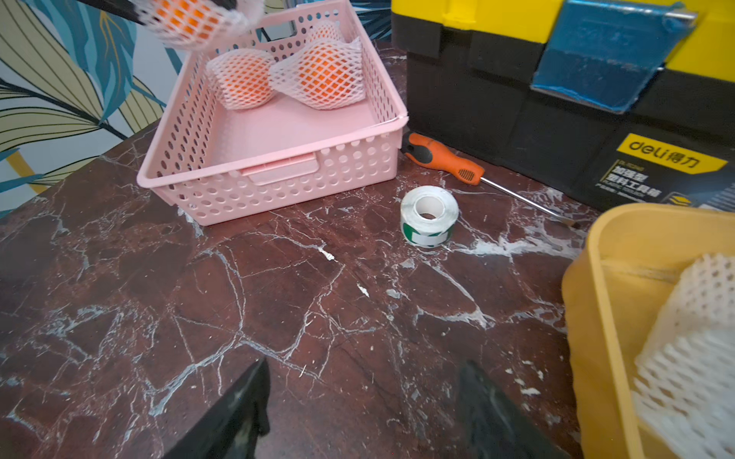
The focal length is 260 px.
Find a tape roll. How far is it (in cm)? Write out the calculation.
Position in the image: (432, 201)
Edges: (429, 186), (429, 247)
Size in pixels = 247 - 186 = 61 px
Real size ≈ 5.8 cm
Depth = focal length * real size / size in pixels = 260 * 5.8 / 61 = 24.7 cm
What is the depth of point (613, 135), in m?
0.205
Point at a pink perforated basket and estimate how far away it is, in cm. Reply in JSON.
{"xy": [231, 165], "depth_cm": 23.1}
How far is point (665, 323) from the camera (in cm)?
17.7
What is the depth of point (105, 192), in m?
0.358
